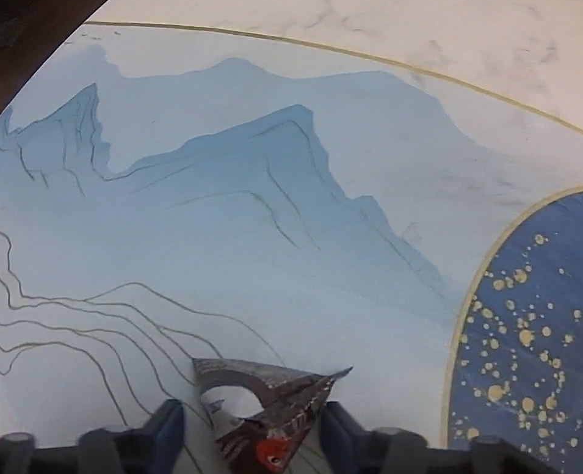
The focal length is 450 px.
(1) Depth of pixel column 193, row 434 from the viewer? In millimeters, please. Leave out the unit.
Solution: 168
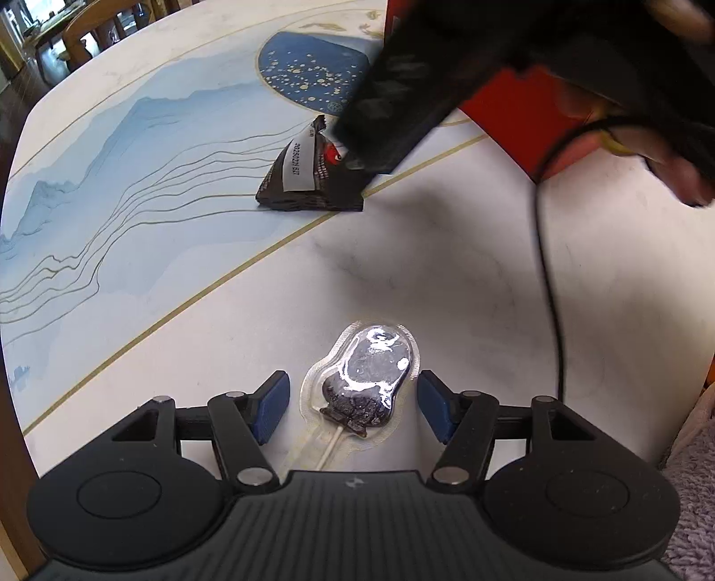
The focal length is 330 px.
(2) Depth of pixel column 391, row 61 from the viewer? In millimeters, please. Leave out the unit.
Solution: 59
